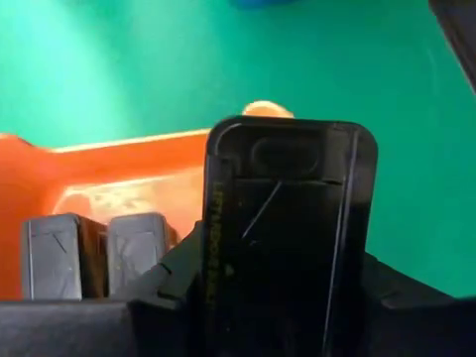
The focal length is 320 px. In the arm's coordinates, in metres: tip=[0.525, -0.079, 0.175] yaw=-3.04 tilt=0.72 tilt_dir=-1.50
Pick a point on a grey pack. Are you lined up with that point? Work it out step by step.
Grey pack: pixel (287, 228)
Spot straight below the gripper: (254, 237)
Error right in the picture ≈ 0.001 m
Error up in the picture ≈ -0.007 m (as if seen from straight overhead; perspective puts the point's pixel above the landing spot)
Picture right, in the arm's axes = (cos(yaw), sin(yaw)) = (cos(-3.04), sin(-3.04)) = (-0.995, -0.101)
Picture up, in the arm's axes = (-sin(yaw), cos(yaw)) = (0.101, -0.995)
Move = error right * picture right + error up * picture up = 0.001 * (-0.995, -0.101) + (-0.007) * (0.101, -0.995) = (-0.002, 0.007) m
Goal = tip + move = (0.525, -0.079) + (-0.002, 0.007) = (0.523, -0.072) m
Length of the move = sqrt((-0.002)^2 + 0.007^2) = 0.007 m
Lined up (within 0.02 m)? 0.007 < 0.02, so yes
